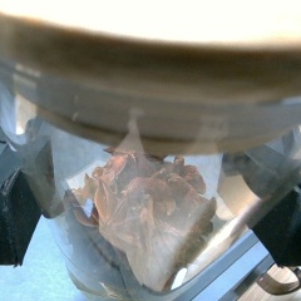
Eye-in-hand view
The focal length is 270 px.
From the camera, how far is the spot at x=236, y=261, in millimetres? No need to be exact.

188 millimeters

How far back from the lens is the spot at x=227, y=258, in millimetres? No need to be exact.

191 millimeters

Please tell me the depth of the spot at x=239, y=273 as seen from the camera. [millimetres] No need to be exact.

183 millimeters

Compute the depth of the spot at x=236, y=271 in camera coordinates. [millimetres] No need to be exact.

184 millimeters

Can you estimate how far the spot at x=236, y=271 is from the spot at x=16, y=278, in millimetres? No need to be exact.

150 millimeters

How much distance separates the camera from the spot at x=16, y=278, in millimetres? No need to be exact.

181 millimeters

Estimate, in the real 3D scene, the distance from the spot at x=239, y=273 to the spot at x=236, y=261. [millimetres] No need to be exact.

8 millimeters

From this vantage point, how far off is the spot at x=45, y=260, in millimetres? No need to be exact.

192 millimeters

